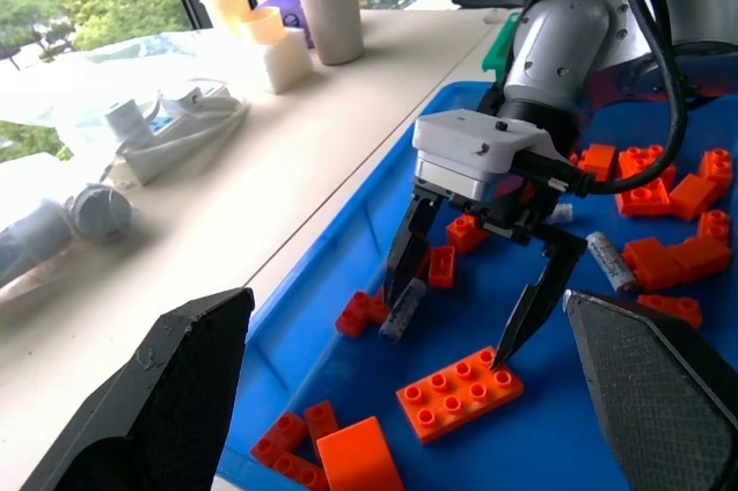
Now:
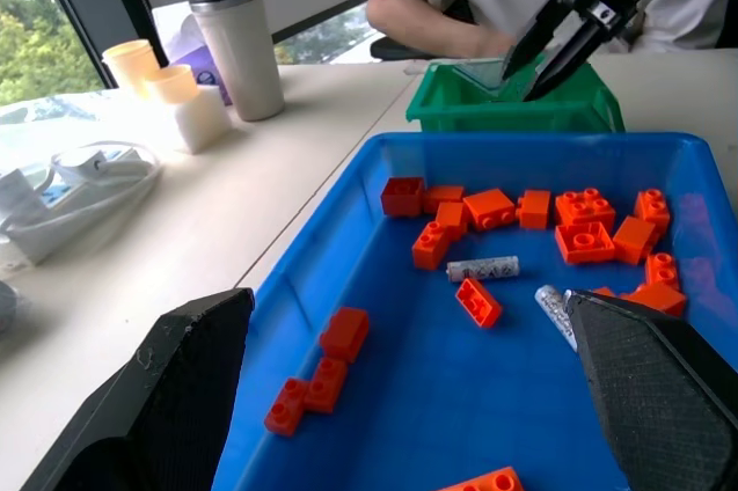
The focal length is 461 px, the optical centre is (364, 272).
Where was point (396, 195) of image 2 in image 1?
hidden
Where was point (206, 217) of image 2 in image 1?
[288, 152]
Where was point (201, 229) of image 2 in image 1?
[283, 163]
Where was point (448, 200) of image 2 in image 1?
hidden
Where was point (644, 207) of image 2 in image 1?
[708, 166]
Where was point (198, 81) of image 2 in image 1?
[284, 23]
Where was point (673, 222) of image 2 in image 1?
[735, 182]
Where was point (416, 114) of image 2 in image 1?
[492, 64]
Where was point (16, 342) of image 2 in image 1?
[132, 246]
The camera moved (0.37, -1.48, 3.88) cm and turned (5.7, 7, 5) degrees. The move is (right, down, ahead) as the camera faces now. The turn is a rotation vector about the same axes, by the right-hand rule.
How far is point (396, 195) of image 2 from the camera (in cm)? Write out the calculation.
Same point in image 1: hidden, so can't triangulate
Depth by eye ≈ 34.5 cm
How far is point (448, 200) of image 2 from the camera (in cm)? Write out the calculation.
Same point in image 1: hidden, so can't triangulate
Depth by eye ≈ 34.0 cm
